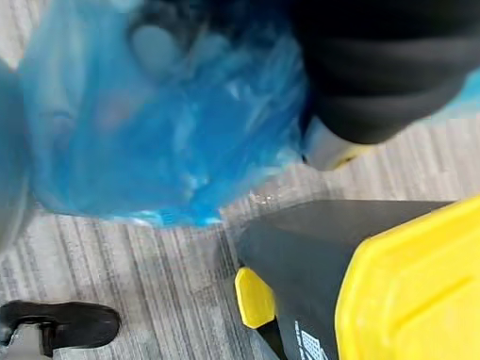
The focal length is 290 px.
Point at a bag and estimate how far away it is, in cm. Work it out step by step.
Location: (156, 125)
Edge pixels: (24, 100), (306, 100)
Span in the image = 306 - 24 = 282 px
Physical span ~ 7.7 cm
Depth = focal length * physical span / span in the image = 290 * 7.7 / 282 = 7.9 cm
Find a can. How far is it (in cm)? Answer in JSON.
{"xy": [402, 285], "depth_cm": 27.0}
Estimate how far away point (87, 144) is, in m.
0.078
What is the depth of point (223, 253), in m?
0.622
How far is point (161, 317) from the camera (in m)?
0.556
